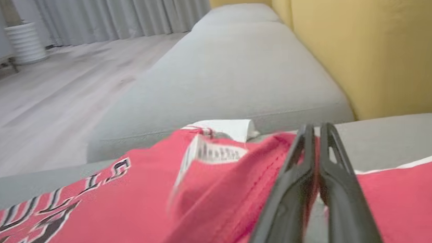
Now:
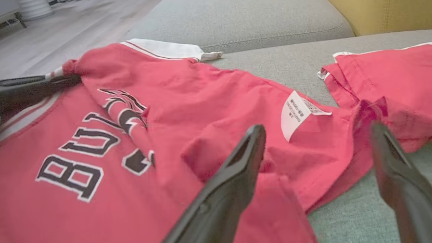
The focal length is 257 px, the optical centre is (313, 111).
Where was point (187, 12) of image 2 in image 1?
[180, 84]
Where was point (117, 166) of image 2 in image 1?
out of view
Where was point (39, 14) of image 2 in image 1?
[34, 59]
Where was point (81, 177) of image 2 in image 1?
out of view
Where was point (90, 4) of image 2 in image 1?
[87, 50]
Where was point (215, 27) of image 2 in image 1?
[208, 103]
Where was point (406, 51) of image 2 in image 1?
[415, 173]
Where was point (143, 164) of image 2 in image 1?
out of view
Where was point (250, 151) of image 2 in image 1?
on the gripper
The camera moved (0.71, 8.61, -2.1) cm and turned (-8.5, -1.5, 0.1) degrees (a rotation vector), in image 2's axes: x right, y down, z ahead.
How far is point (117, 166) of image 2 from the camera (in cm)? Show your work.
Match in image 1: out of view, so can't triangulate
Estimated depth ≈ 19.4 cm
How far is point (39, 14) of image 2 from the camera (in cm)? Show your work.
Match in image 1: (34, 59)
Lens distortion: too large to triangulate
Estimated depth ≈ 230.6 cm
